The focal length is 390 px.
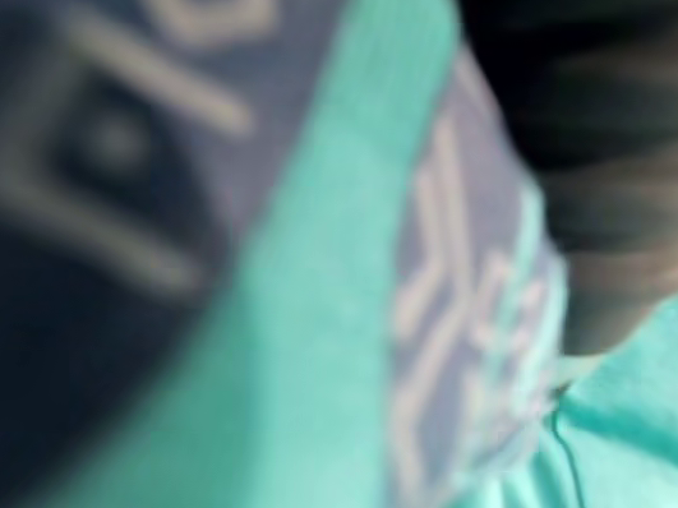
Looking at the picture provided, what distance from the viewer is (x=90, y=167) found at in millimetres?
37

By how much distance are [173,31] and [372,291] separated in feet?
0.120

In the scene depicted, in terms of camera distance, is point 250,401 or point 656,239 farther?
point 656,239

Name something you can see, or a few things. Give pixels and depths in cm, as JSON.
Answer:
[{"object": "dark ribbed cover", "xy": [595, 133], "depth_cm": 6.2}, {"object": "green cloth", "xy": [327, 262], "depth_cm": 4.9}]

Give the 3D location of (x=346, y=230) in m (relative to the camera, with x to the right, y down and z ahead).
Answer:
(0.001, -0.003, 0.051)

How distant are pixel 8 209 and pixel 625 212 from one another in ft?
0.275

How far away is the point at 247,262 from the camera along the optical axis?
45 mm

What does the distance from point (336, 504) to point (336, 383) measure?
0.066 ft

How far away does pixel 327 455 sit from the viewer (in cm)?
4.5

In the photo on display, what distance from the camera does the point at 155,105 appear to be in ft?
0.129

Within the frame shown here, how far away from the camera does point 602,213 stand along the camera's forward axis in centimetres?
6.7

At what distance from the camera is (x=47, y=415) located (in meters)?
0.031

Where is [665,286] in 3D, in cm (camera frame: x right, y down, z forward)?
(6.5, 0.7, 7.9)

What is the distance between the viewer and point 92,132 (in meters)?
0.037

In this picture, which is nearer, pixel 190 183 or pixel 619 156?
pixel 190 183

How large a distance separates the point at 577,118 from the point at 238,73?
0.172 ft

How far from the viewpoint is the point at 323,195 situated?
0.163ft
